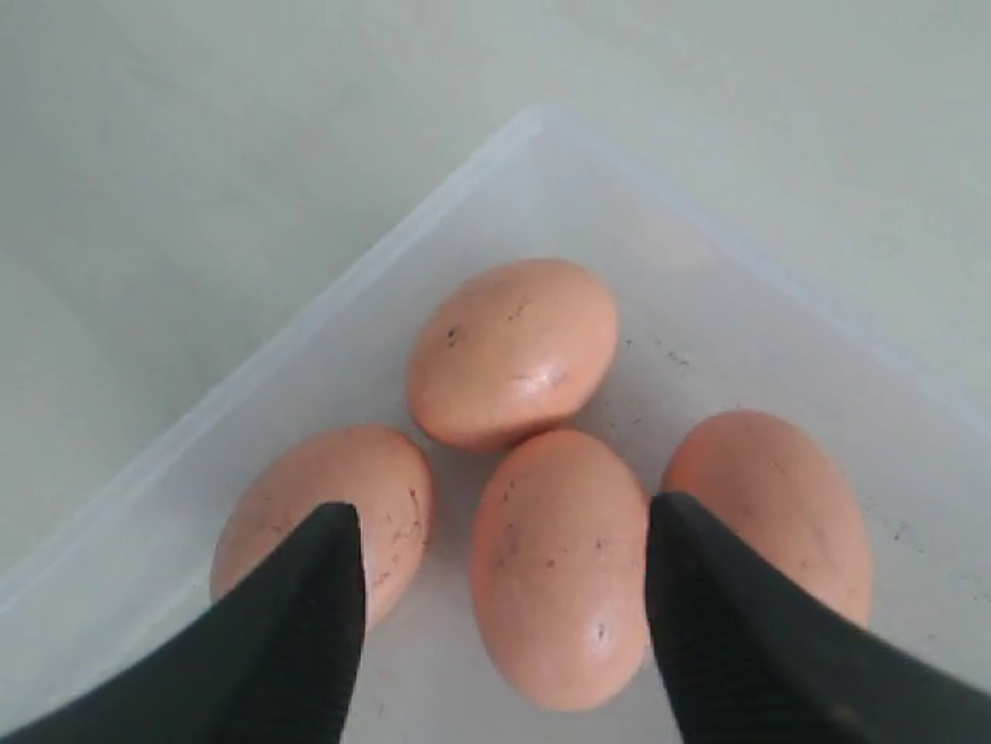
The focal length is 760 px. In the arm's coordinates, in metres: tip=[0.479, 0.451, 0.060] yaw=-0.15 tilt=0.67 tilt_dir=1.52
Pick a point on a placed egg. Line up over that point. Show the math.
Placed egg: at (559, 546)
Going straight down, the gripper lands at: (509, 562)
Offset right in the picture ≈ 0.010 m
Offset up in the picture ≈ 0.003 m
Picture right, in the arm's axes = (cos(yaw), sin(yaw)) = (cos(-0.15), sin(-0.15)) = (0.989, -0.149)
Picture up, in the arm's axes = (-sin(yaw), cos(yaw)) = (0.149, 0.989)
Move = offset right × picture right + offset up × picture up = 0.010 × (0.989, -0.149) + 0.003 × (0.149, 0.989) = (0.010, 0.001) m
New position = tip + move = (0.479, 0.451) + (0.010, 0.001) = (0.489, 0.452) m
Length of the move = √(0.010² + 0.001²) = 0.010 m
Lined up before the move (within 0.02 m)? 0.010 < 0.02, so yes
